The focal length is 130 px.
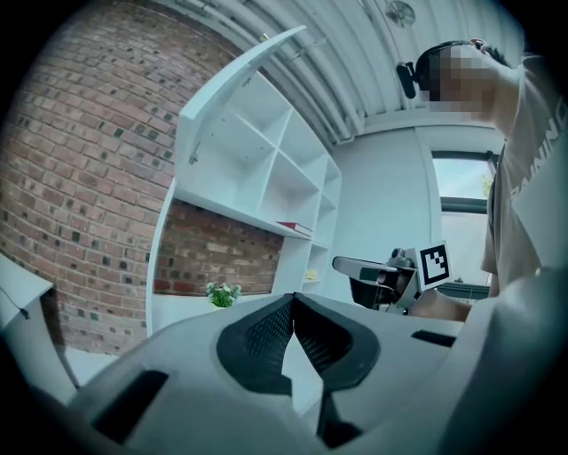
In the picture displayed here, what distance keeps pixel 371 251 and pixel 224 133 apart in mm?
1343

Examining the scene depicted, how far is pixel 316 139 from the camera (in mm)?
769

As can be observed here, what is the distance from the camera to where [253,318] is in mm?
66

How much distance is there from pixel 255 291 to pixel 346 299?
2.738 ft

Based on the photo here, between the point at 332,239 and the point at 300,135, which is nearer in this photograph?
the point at 300,135

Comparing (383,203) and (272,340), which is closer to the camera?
(272,340)

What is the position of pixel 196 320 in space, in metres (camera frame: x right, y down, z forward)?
(-0.053, 0.055, 0.061)

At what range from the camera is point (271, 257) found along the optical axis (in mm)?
958

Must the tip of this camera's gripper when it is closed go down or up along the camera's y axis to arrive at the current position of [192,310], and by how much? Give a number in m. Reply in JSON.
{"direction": "down", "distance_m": 0.336}

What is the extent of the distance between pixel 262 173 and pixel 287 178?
25.5 centimetres

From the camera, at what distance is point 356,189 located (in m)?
1.311

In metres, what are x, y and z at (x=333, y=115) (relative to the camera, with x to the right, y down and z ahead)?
(0.439, -1.084, 1.033)

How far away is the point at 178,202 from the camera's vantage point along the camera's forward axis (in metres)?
0.516

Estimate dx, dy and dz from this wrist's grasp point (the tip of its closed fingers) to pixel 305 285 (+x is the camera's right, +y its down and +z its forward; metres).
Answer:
(0.136, 0.407, 0.899)

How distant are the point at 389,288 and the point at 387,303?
2.9 centimetres

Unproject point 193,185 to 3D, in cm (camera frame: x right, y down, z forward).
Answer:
(-41.0, -18.4, 49.8)

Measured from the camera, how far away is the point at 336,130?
4.132ft

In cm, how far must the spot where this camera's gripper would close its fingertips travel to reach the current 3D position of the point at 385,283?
16.3

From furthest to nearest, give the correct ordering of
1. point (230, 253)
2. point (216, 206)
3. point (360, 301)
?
point (230, 253)
point (216, 206)
point (360, 301)

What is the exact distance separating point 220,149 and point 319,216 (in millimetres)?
841

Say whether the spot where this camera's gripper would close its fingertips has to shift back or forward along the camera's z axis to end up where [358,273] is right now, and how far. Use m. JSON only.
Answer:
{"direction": "forward", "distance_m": 0.084}

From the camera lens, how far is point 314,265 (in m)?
1.005

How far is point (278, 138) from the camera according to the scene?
55.1 centimetres

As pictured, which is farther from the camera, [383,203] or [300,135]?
[383,203]

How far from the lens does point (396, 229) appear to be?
988 millimetres

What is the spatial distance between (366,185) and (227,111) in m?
1.360

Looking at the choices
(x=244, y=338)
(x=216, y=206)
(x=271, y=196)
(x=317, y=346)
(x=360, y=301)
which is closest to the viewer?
(x=244, y=338)
